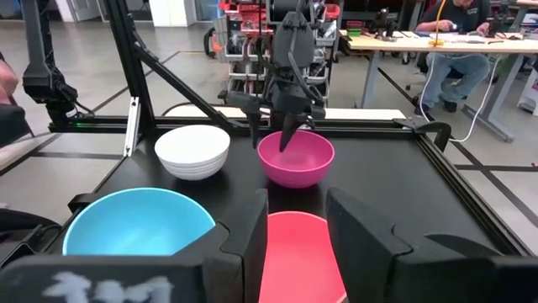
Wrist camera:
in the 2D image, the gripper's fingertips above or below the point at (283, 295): above
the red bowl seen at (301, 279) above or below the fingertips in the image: below
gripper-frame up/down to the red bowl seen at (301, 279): 0.23 m down
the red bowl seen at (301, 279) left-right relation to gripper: right
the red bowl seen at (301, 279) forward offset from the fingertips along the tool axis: 0.18 m
